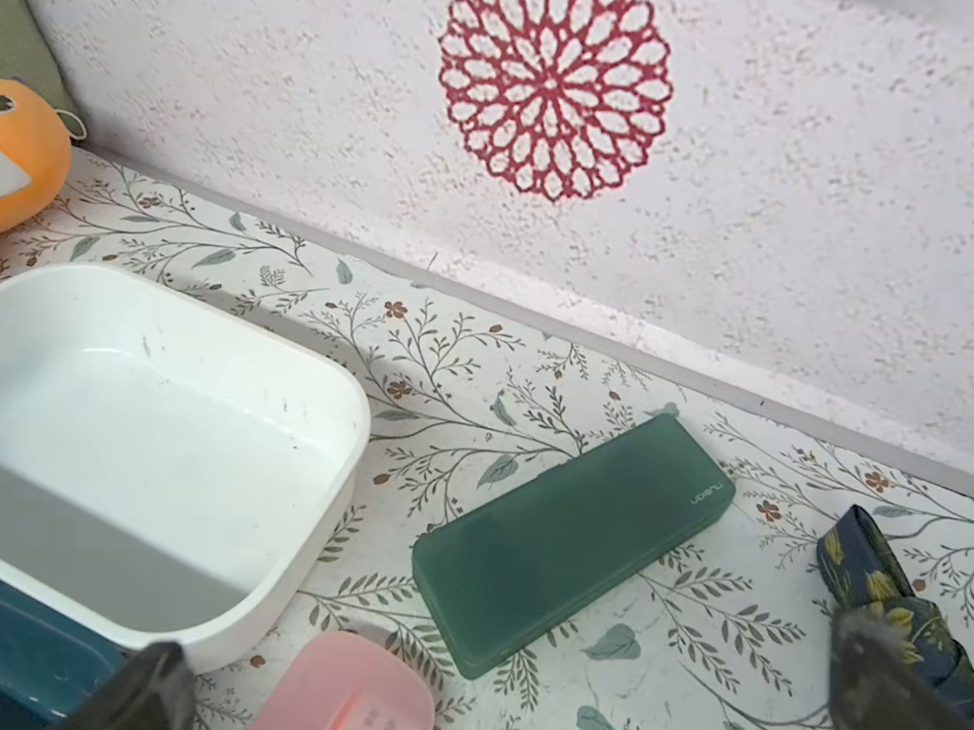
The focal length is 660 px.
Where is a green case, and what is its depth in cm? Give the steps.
Pixel: (573, 556)
Edges: (431, 616), (714, 461)
Span in the image = √((714 - 431)² + (616 - 461)²) = 323 px
Real span ≈ 19.8 cm
Distance = focal length · real span / span in the image = 660 · 19.8 / 323 = 40.5 cm
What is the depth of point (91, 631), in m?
0.272
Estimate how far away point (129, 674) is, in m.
0.084
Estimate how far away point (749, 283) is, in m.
0.502
